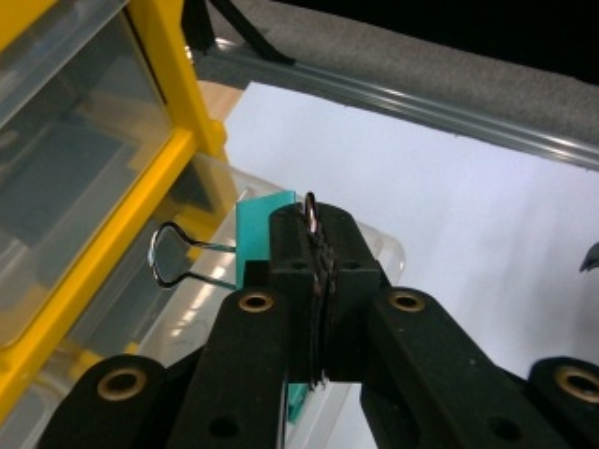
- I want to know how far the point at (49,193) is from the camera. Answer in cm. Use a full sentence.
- From where the picture was taken, the point at (49,193) is about 13.5 centimetres away.
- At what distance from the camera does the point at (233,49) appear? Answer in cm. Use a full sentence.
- Seen from the camera, the point at (233,49) lies at a depth of 139.0 centimetres.
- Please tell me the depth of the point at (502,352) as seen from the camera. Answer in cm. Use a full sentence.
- From the viewpoint of this photo, the point at (502,352) is 34.2 centimetres away.
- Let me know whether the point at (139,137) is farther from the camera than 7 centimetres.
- yes
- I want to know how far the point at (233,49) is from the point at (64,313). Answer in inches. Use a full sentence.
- Going straight from the point at (233,49) to the point at (64,313) covers 55.2 inches.
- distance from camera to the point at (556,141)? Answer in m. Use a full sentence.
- In camera coordinates, the point at (556,141) has a depth of 1.166 metres.
